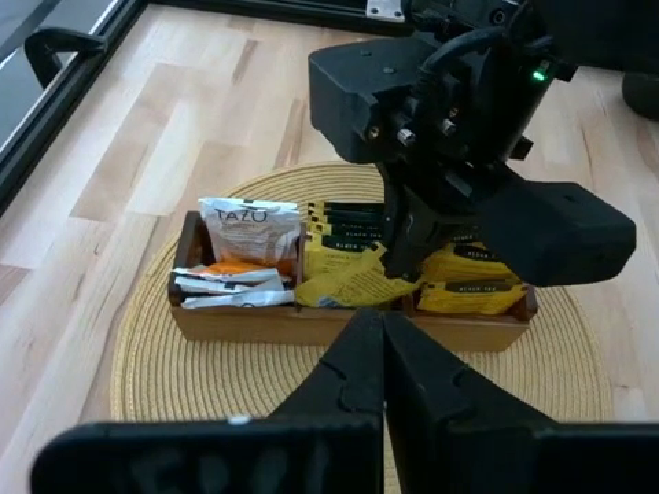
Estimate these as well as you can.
Is it the spot at (179, 87) or the tray at (232, 323) that's closer to the camera?
=> The tray at (232, 323).
Is it the spot at (262, 273) or the spot at (316, 187) that's closer to the camera?
=> The spot at (262, 273).
Is it the yellow sachet at (348, 283) or the spot at (451, 161) that's closer to the camera?
=> The spot at (451, 161).
Is it the spot at (448, 314) or the spot at (404, 330) that's closer to the camera?
=> The spot at (404, 330).
quick q: the spot at (168, 305) under 73 centimetres from the cam? Answer yes or no.
=> Yes.
How far apart, point to point, are the spot at (316, 187) and the tray at (232, 323) in cm? A rough figure will do. Spell it out.
=> Sixteen centimetres.
Now find how far the spot at (404, 330) is from the spot at (448, 314). Report lengths in cm. A rough figure will do. Spell it out.
=> Twenty-two centimetres.
Please determine how far apart the yellow sachet at (348, 283) and the spot at (262, 273) are. Report lengths in cm. A rough figure will do. Spell it out.
=> Six centimetres.
